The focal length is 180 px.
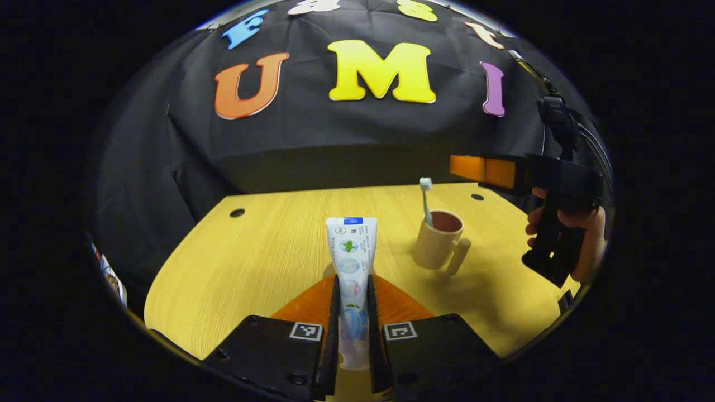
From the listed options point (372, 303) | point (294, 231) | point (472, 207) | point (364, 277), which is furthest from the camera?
point (472, 207)

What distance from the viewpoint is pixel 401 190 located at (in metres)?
0.592

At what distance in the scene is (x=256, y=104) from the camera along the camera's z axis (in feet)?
1.345

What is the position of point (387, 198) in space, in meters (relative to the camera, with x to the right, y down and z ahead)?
(0.096, -0.030, 0.540)

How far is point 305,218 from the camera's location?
444 millimetres

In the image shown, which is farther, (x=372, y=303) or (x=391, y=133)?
(x=391, y=133)

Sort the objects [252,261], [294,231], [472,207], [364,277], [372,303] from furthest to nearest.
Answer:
1. [472,207]
2. [294,231]
3. [252,261]
4. [364,277]
5. [372,303]

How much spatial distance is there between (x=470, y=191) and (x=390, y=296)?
66.8 centimetres

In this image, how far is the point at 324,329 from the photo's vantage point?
0.223 ft

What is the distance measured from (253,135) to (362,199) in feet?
1.380

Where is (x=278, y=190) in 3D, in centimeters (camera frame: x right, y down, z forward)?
(-26.3, -6.4, 56.6)

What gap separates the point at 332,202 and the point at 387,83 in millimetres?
463

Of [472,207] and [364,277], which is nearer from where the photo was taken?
[364,277]

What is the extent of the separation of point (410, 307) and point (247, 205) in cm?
56.0

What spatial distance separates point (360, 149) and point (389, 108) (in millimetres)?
185

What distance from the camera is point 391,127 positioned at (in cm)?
50.5

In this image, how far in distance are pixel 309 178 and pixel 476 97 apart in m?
0.712

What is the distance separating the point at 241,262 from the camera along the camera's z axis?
0.940 ft

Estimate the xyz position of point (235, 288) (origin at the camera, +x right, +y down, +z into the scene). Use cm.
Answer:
(-21.0, 16.1, 22.8)

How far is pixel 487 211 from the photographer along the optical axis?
47.3 cm

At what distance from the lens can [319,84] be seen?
1.357ft

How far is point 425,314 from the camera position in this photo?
81 mm

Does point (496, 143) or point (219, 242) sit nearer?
point (219, 242)
